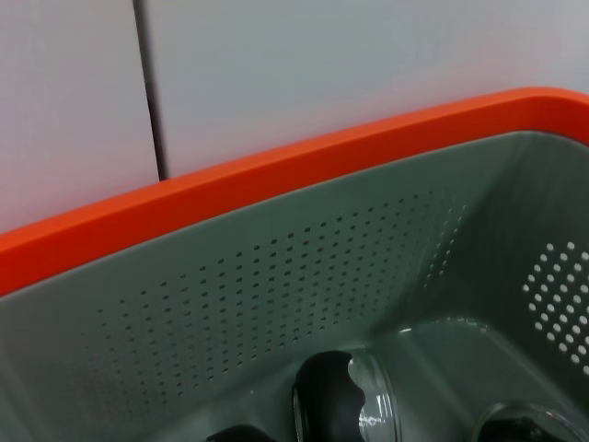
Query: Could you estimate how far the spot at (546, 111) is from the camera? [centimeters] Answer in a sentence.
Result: The depth of the spot at (546, 111) is 31.2cm.
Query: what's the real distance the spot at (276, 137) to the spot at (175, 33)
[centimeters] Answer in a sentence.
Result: A string stretched from the spot at (276, 137) to the spot at (175, 33) would measure 7.3cm.
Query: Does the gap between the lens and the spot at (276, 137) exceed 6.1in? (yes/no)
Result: yes
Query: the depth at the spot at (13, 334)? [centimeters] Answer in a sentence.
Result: The spot at (13, 334) lies at roughly 24.3cm from the camera.
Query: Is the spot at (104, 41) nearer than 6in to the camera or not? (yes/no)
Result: no
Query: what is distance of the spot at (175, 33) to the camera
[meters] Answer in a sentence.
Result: Relative to the camera, the spot at (175, 33) sits at a depth of 0.212m.
